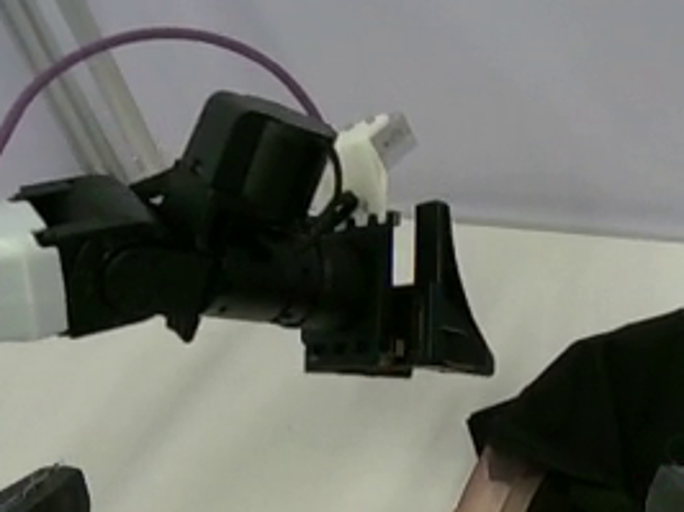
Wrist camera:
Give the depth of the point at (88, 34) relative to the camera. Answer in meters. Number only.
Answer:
0.861
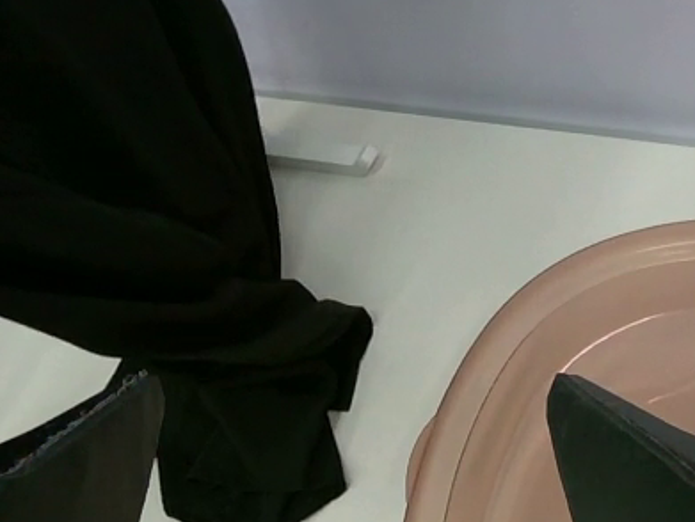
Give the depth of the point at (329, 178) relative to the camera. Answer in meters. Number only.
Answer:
0.794
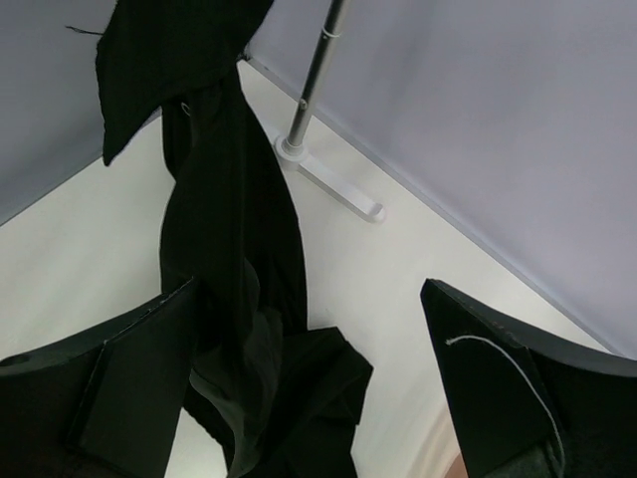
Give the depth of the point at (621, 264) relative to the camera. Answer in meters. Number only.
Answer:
0.573
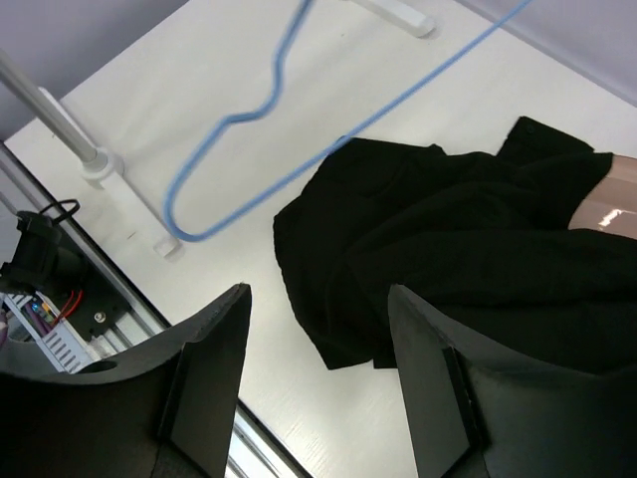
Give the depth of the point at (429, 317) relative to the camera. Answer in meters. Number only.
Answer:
0.107
